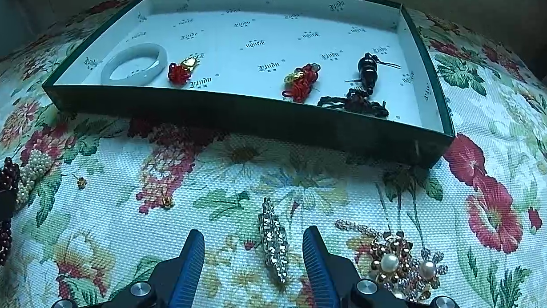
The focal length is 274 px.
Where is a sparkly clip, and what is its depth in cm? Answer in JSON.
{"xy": [273, 244], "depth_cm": 13.4}
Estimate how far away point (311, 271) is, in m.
0.103
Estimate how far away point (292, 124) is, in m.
0.162
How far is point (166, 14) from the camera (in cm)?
31.1
